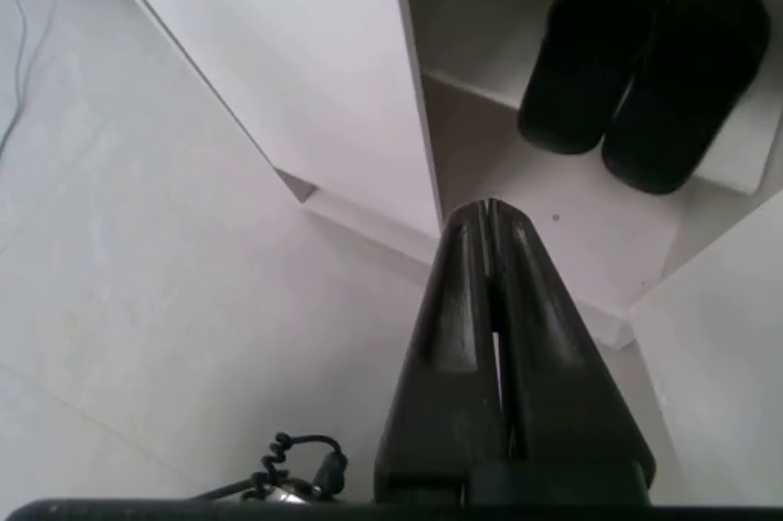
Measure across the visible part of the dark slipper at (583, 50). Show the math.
True size ≈ 8.7 cm
Edge pixels: (546, 35), (632, 72)
Size in pixels = √((632 − 546)² + (72 − 35)²) = 94 px
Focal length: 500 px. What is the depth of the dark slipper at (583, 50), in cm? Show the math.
Depth = focal length × true size ÷ size in pixels = 500 × 8.7 ÷ 94 = 46.3 cm
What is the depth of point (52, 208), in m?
0.960
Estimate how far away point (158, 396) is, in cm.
83.5
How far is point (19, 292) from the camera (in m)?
0.918
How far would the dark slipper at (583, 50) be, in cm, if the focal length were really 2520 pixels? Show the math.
Depth = focal length × true size ÷ size in pixels = 2520 × 8.7 ÷ 94 = 233.2 cm
